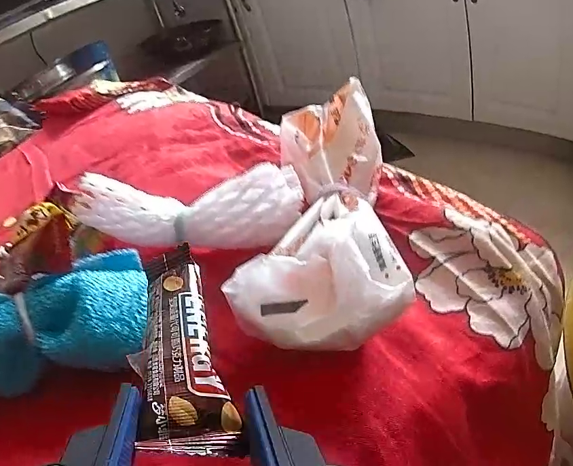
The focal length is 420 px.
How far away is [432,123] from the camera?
4.738ft

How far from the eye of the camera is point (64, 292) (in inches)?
6.82

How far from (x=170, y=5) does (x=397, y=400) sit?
1.78m

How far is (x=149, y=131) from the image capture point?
39.3 cm

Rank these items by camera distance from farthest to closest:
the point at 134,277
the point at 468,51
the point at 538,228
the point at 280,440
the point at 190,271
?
the point at 468,51, the point at 538,228, the point at 134,277, the point at 190,271, the point at 280,440

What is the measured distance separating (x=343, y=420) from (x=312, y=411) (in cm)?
1.3

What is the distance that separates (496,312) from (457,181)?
117.9cm

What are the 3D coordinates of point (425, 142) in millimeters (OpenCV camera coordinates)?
(520, -340, 1461)

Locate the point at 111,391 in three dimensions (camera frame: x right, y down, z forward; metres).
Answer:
(-0.080, 0.073, 0.170)

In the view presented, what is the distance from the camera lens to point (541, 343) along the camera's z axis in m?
0.18

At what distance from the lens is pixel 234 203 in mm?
218

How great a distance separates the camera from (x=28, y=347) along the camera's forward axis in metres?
0.17

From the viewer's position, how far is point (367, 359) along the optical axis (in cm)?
17.1

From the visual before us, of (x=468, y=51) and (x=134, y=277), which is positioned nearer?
(x=134, y=277)

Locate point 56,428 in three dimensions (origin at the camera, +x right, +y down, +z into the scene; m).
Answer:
(-0.106, 0.091, 0.157)

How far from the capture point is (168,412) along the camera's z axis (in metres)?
0.10

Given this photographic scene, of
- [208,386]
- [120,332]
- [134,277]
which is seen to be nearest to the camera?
[208,386]

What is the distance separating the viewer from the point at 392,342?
0.579ft

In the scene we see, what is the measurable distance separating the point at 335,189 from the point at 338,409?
0.357 feet

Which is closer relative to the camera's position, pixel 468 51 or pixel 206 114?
pixel 206 114

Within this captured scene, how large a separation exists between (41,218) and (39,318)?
13.0cm

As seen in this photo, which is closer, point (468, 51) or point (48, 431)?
point (48, 431)

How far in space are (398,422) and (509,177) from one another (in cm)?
130.7
